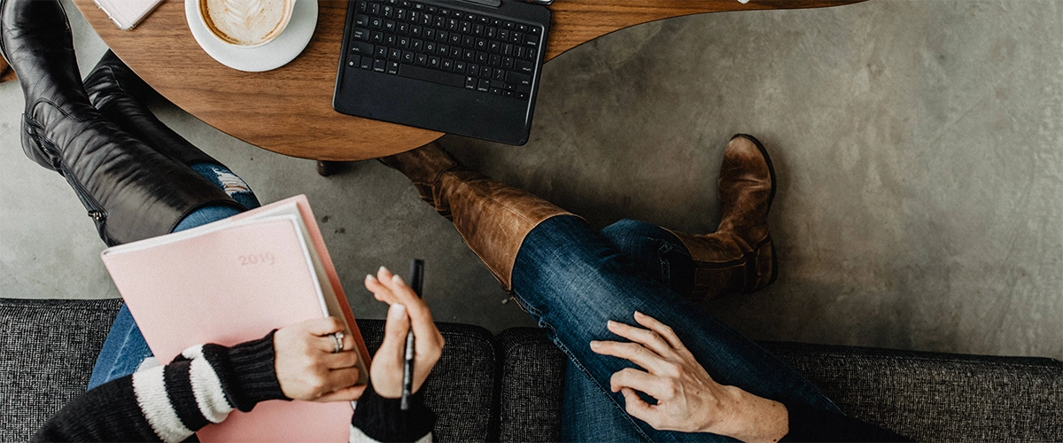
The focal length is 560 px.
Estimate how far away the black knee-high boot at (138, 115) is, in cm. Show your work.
Endpoints: (103, 54), (221, 166)
Actual size ≈ 38.0 cm
Size in the image = √((221 − 103)² + (166 − 54)²) = 163 px
Distance = focal length × actual size / size in the image = 560 × 38.0 / 163 = 130.6 cm
